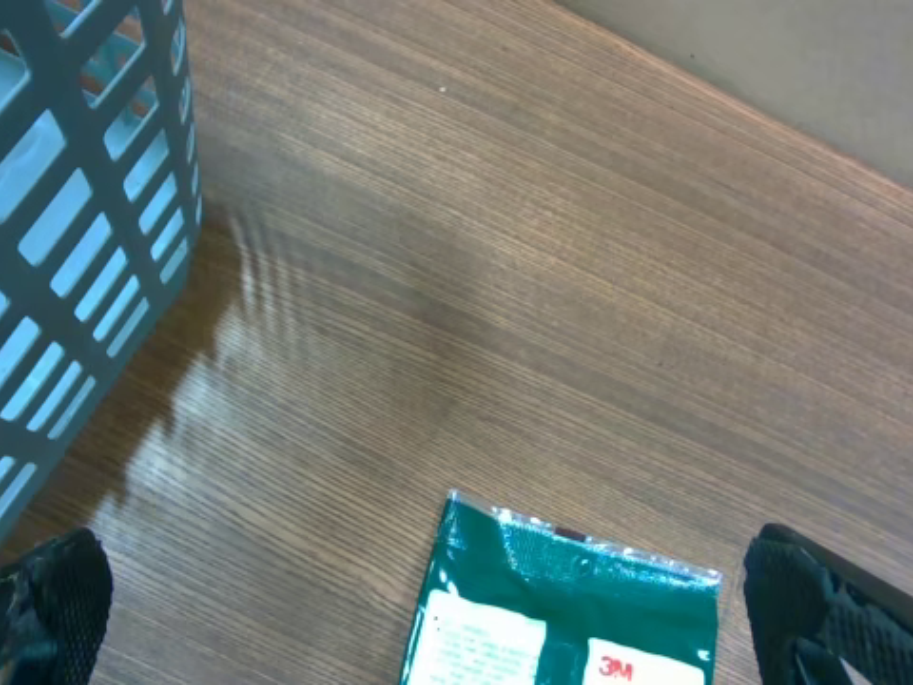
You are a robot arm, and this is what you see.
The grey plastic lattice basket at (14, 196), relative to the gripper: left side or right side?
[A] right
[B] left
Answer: [B] left
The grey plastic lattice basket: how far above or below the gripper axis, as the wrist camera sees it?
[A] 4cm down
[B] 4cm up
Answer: [B] 4cm up
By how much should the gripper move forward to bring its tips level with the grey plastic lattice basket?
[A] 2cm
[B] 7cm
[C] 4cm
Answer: [B] 7cm
